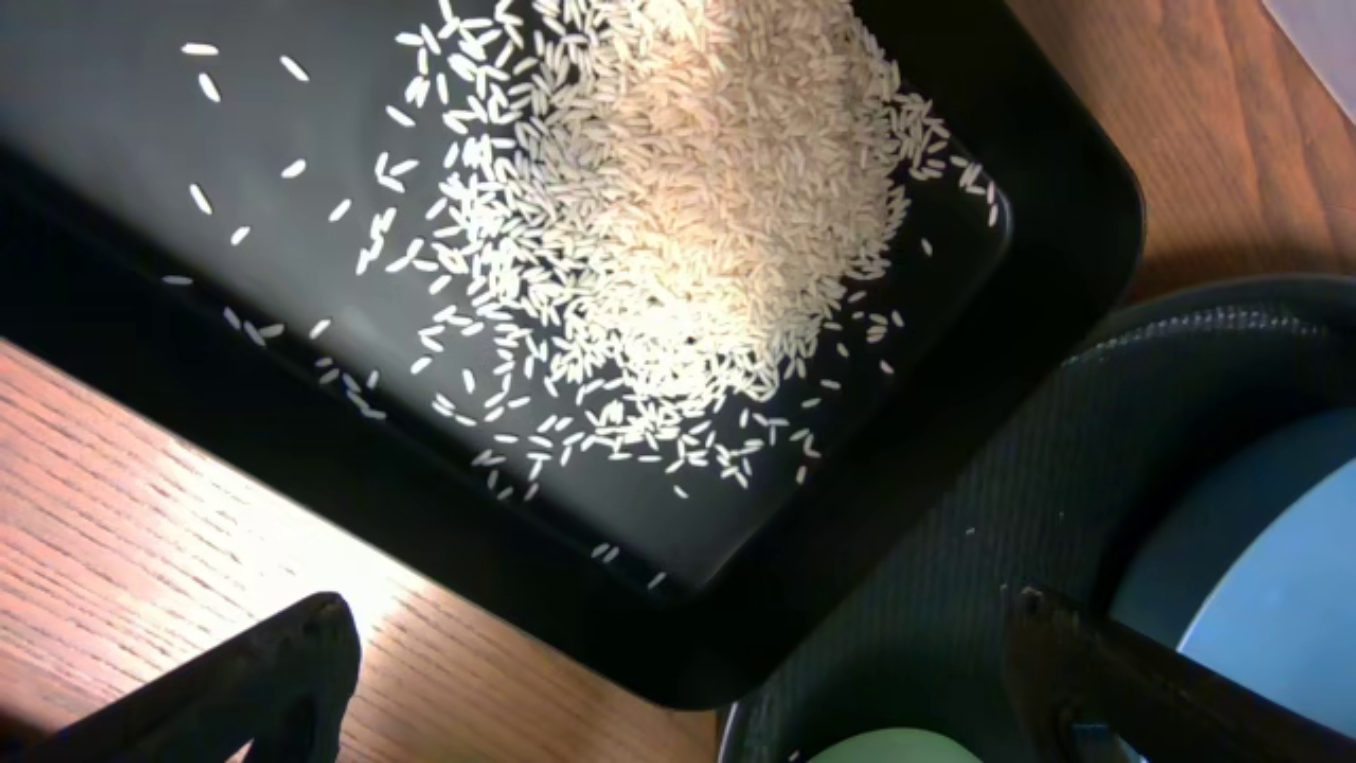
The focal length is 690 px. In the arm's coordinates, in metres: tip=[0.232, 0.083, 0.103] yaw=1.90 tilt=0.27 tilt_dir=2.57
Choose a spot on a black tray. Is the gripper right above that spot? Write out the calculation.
Black tray: pixel (111, 136)
Where the gripper would land: (600, 390)
Error right in the picture ≈ -0.112 m
Error up in the picture ≈ 0.068 m
Picture right, in the arm's axes = (cos(yaw), sin(yaw)) = (cos(1.90), sin(1.90)) = (-0.323, 0.946)
Picture up, in the arm's axes = (-sin(yaw), cos(yaw)) = (-0.946, -0.323)
Move = error right × picture right + error up × picture up = -0.112 × (-0.323, 0.946) + 0.068 × (-0.946, -0.323) = (-0.028, -0.128) m
Goal = tip + move = (0.232, 0.083) + (-0.028, -0.128) = (0.204, -0.045) m
Distance to move = √((-0.028)² + (-0.128)²) = 0.131 m
Lined up (within 0.02 m)? 0.131 ≥ 0.02, so no
